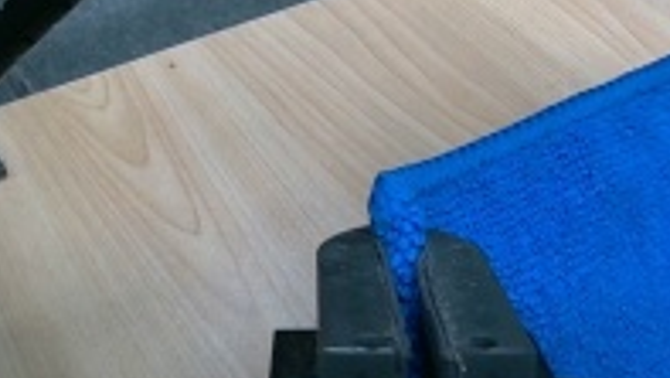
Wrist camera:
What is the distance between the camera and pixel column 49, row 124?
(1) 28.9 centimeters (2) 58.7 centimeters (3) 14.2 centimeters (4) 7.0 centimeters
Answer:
(1) 28.9 centimeters
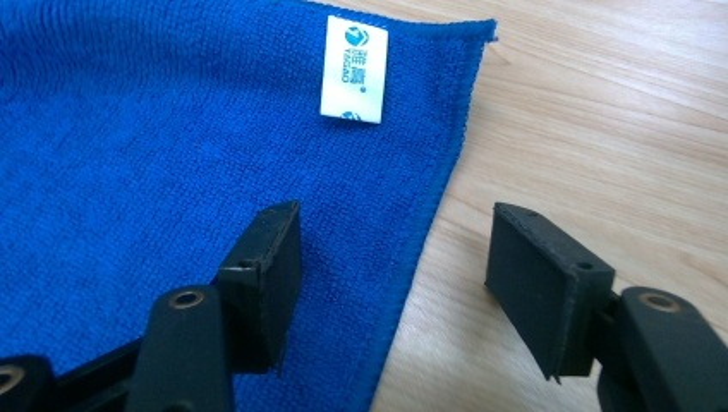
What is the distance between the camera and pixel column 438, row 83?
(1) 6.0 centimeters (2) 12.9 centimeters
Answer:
(2) 12.9 centimeters
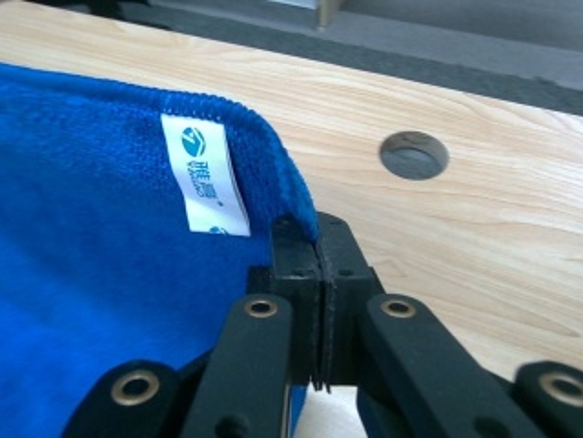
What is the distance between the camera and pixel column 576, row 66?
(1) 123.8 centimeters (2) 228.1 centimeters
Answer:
(1) 123.8 centimeters
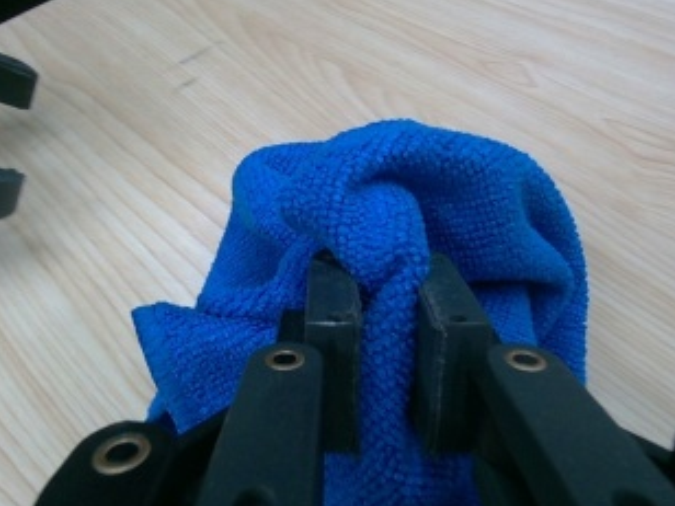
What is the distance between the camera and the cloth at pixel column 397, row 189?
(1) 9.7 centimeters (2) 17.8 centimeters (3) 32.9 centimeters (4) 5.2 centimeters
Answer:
(1) 9.7 centimeters
